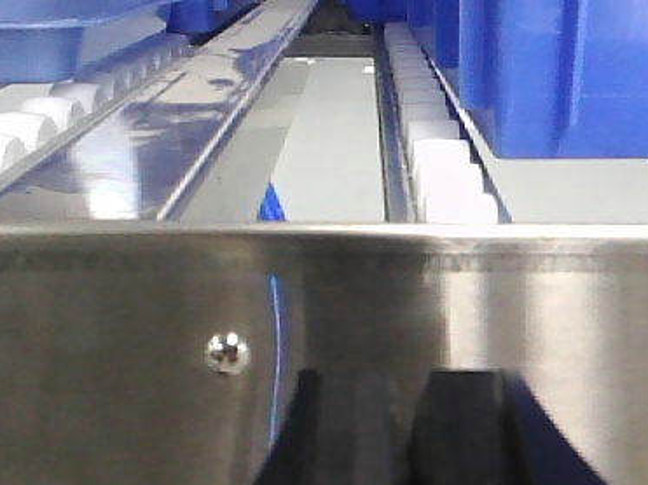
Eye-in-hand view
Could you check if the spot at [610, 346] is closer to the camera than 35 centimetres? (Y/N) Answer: Y
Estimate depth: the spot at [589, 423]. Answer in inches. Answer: 7.5 inches
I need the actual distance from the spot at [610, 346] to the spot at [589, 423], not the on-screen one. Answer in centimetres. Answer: 1.8 centimetres
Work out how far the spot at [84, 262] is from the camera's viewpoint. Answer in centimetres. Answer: 18.8 centimetres
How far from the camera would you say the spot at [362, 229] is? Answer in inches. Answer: 7.2 inches
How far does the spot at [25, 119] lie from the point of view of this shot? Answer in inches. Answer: 14.6 inches
